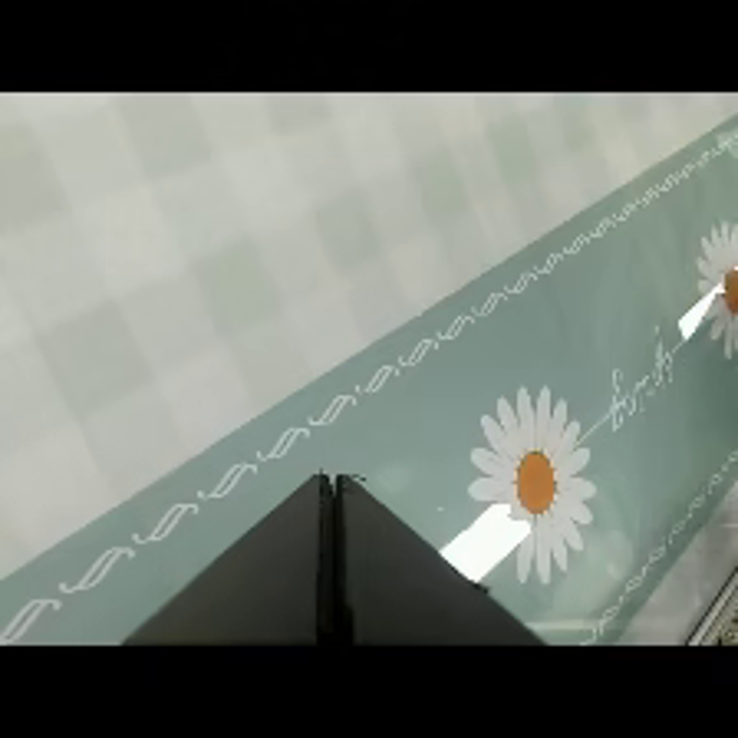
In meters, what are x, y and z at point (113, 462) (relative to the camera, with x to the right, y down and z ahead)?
(-0.095, 0.034, 0.327)

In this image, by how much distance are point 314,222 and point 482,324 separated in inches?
5.07

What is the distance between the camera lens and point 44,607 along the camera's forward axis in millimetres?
307

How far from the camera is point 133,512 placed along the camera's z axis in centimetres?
33.1

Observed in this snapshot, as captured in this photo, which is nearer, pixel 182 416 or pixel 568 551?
pixel 182 416

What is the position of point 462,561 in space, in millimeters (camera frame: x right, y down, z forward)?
(67, 102, 447)

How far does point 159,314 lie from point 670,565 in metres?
0.424

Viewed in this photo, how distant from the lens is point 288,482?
0.380m

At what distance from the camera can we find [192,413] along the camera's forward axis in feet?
1.152

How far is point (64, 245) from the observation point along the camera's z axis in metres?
0.320

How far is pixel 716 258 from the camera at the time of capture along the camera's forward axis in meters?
0.647

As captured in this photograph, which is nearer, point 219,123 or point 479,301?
point 219,123

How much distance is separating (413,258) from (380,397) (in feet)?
0.267

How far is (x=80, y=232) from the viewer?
324 mm

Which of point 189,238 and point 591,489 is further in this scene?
point 591,489

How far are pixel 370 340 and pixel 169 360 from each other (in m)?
0.115

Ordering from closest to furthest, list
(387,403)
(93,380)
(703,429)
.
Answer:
1. (93,380)
2. (387,403)
3. (703,429)

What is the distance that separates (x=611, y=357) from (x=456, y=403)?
0.513ft

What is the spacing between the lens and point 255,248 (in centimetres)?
37.6

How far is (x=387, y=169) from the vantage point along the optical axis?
0.430 metres

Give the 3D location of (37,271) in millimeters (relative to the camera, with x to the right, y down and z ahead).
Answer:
(-121, -43, 313)

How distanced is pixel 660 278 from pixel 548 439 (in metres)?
0.184

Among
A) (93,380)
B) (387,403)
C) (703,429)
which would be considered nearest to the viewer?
(93,380)
